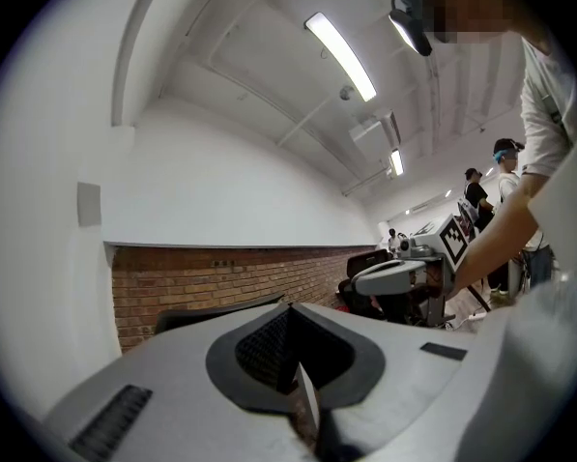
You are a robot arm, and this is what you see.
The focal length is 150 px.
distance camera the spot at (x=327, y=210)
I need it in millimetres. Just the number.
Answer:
2770
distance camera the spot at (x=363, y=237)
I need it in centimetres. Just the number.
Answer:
391.9
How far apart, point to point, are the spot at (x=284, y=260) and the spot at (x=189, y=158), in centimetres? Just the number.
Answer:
145.3
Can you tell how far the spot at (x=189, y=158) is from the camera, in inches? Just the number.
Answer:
44.1
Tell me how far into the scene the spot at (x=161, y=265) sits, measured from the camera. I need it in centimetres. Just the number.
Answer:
83.0
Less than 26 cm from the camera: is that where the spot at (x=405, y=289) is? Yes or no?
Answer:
yes
